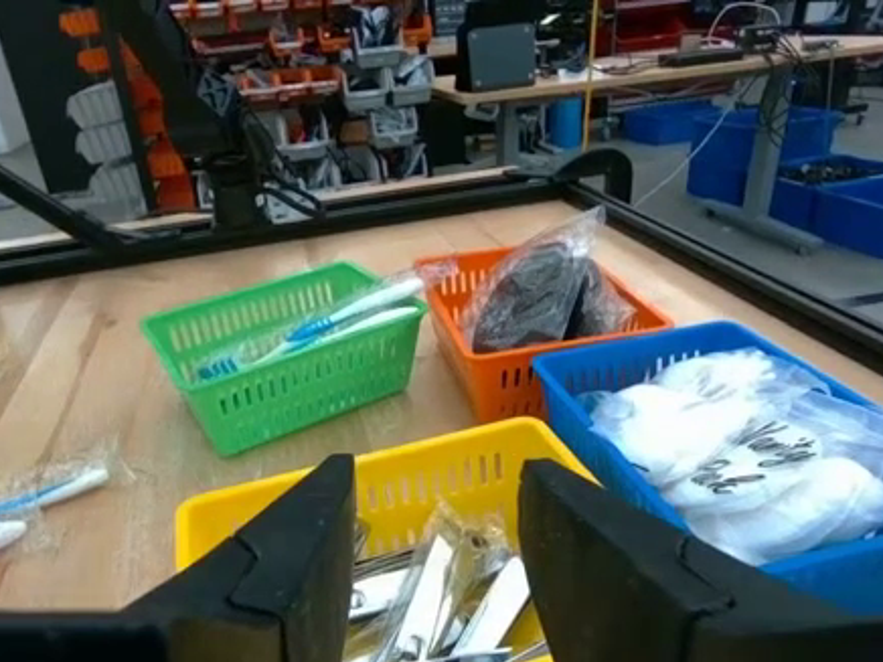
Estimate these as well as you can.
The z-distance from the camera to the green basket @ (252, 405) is 38.2 centimetres.
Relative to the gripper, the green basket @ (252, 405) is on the left.
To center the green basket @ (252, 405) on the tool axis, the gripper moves 7.8 centimetres to the left and 9.8 centimetres down.
